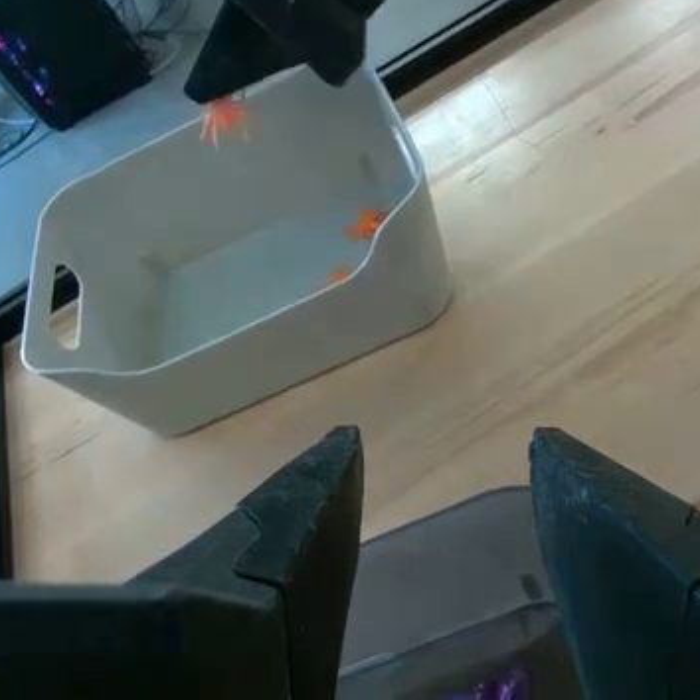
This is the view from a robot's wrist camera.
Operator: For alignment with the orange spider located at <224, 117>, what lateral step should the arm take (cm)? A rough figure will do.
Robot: left: 10
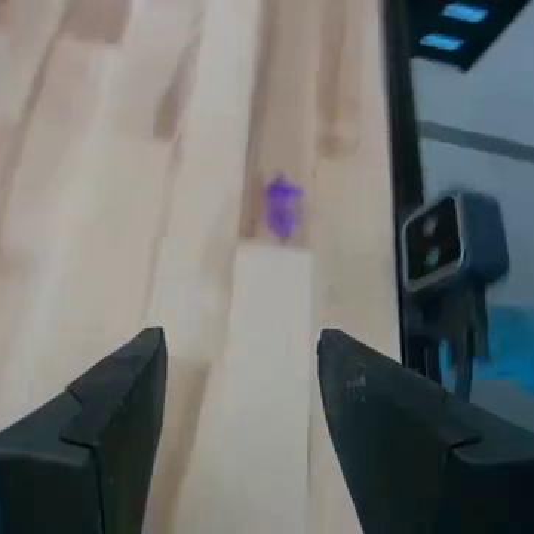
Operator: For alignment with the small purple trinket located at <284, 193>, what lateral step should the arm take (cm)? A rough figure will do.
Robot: right: 4
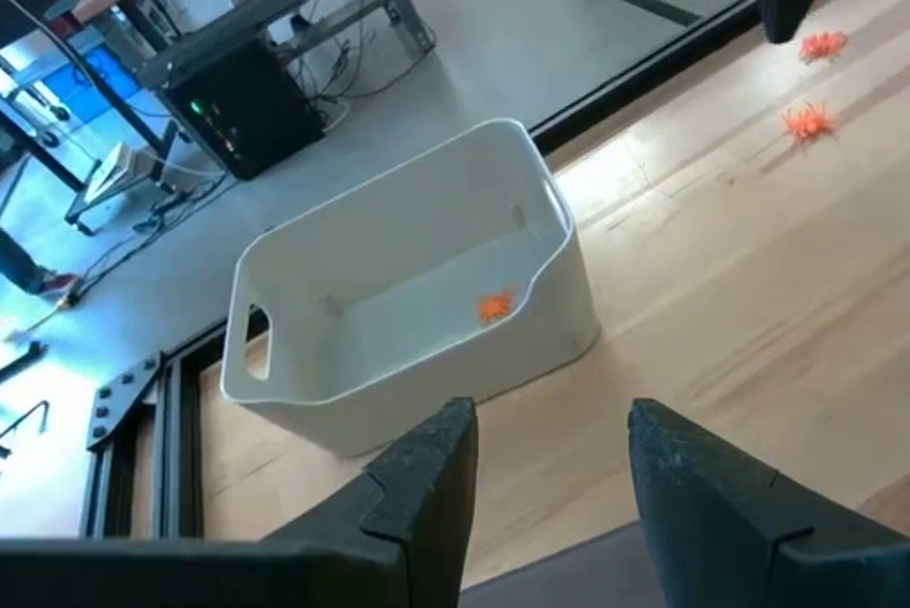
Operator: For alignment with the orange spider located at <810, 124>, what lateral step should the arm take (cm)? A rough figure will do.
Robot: right: 18
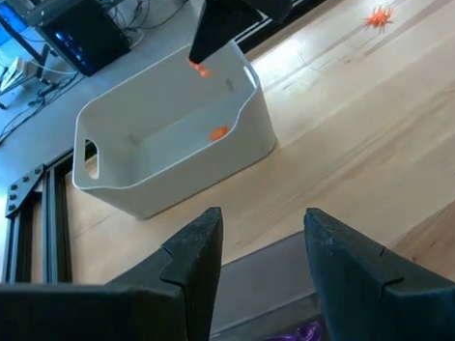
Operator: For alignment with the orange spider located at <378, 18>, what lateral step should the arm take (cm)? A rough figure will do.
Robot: right: 16
